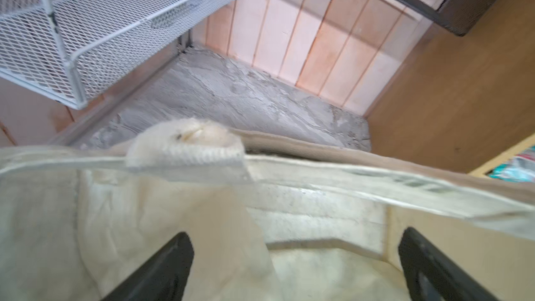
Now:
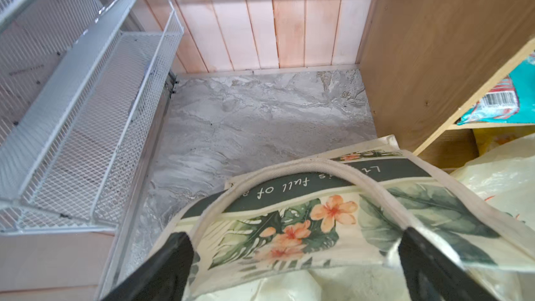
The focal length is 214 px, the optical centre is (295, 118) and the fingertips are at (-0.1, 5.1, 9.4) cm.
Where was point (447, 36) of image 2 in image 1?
[488, 96]
